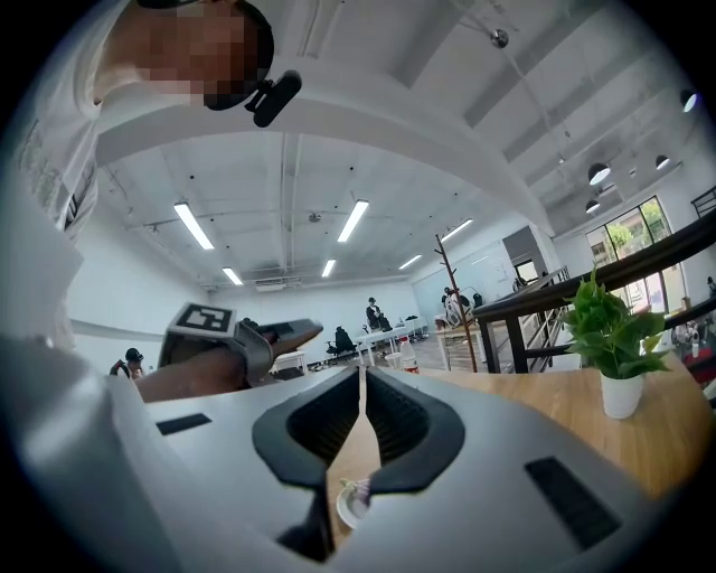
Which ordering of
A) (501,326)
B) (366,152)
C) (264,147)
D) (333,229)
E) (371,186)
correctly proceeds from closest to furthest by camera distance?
(501,326) → (264,147) → (366,152) → (371,186) → (333,229)

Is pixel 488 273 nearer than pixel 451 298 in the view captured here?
No

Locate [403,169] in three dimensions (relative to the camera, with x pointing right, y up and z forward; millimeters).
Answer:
(760, 2184, 2837)

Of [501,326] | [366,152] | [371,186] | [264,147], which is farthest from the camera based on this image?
[371,186]

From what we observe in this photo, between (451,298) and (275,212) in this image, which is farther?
(275,212)

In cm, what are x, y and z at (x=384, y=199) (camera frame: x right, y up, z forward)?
(46.9, 189.8, 358.0)

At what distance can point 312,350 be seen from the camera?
17.347ft

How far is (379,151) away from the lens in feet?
7.79

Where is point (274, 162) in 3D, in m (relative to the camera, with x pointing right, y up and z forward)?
(-1.229, 1.675, 1.894)

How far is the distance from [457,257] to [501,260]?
1486 millimetres

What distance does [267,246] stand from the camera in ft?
12.75

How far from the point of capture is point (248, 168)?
190.3 cm

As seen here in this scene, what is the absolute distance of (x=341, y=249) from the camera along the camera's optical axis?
5.20m

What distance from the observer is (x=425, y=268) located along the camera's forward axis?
6278mm

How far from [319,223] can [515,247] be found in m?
5.08

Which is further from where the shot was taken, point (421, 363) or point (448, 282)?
point (448, 282)

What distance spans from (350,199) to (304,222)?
1150mm

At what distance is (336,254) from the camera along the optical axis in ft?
17.84

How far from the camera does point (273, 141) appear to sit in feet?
5.16

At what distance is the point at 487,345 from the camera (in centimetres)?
65.6

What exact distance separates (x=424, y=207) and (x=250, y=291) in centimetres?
599.7

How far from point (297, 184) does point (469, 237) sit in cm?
500.5

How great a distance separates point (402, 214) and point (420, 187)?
94.4cm
